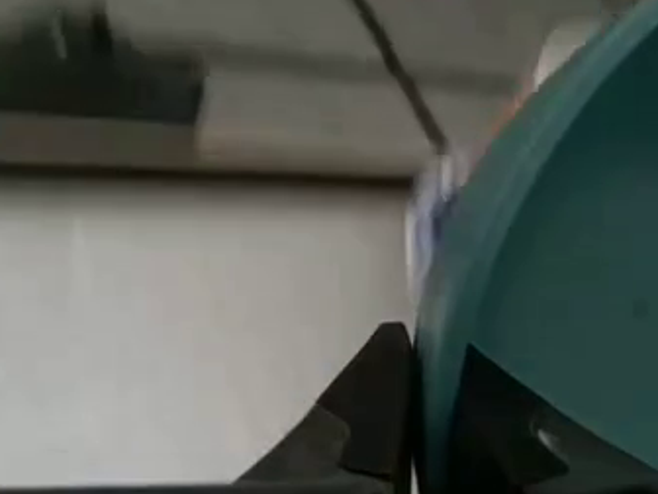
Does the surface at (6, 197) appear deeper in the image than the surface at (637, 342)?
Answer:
yes
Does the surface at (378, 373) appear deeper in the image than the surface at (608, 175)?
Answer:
no
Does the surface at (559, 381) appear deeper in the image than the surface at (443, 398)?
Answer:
yes
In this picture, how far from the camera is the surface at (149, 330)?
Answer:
31.7 centimetres
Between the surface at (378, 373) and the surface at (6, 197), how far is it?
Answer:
31.8 centimetres
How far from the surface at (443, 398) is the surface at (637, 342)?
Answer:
7.1 centimetres
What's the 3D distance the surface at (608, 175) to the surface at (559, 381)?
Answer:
4.1 centimetres
